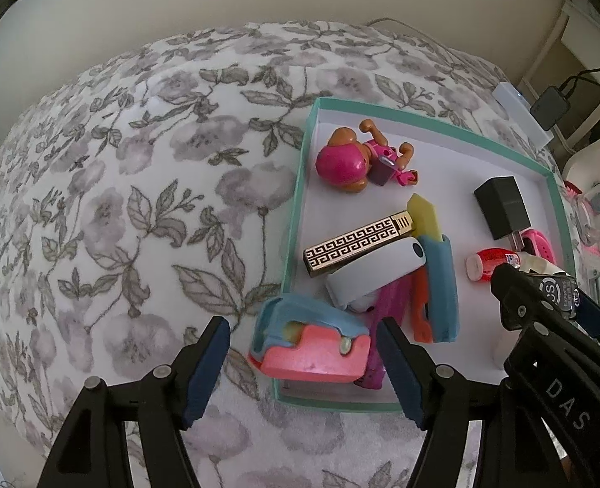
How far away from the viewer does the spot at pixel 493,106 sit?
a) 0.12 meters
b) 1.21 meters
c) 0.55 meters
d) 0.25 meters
d
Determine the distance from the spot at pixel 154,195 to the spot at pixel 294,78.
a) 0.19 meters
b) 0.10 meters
a
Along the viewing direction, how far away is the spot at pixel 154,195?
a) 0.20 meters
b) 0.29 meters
a
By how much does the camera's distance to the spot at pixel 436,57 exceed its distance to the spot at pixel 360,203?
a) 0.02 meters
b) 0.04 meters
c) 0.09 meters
c
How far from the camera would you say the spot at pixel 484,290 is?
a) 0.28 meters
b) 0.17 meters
b
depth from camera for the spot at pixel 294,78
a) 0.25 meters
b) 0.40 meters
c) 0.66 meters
a
